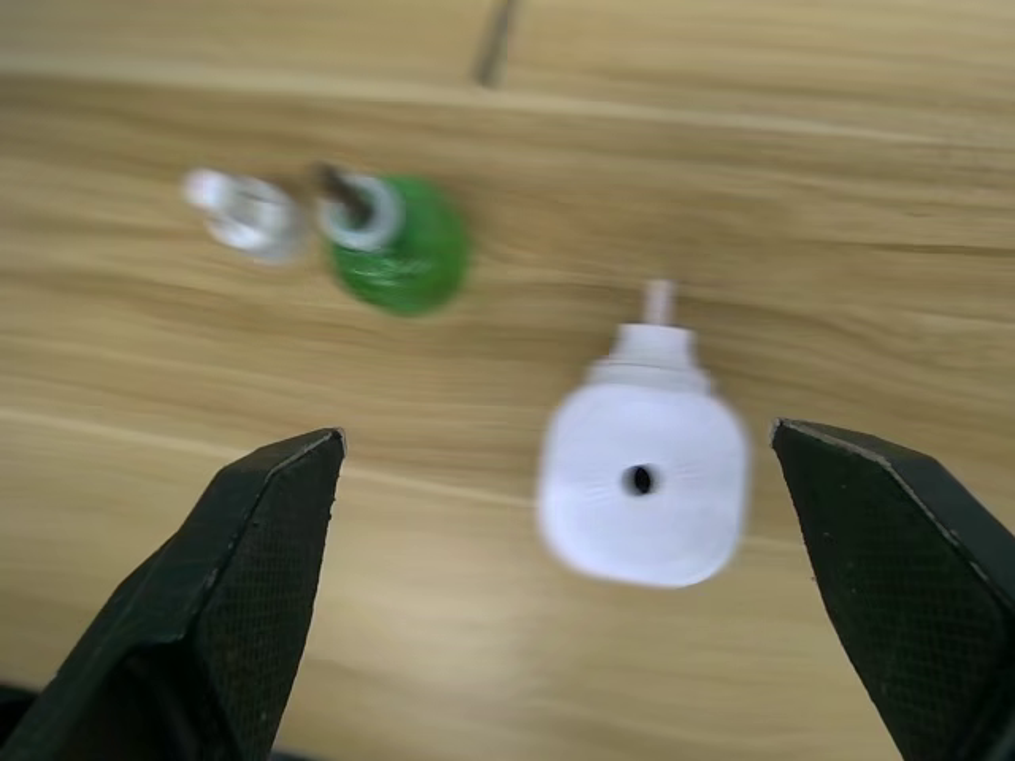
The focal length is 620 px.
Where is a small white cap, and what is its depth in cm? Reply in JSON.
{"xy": [245, 211], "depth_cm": 20.5}
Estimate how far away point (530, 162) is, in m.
0.216
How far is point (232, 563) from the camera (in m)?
0.063
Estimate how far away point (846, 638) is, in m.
0.081
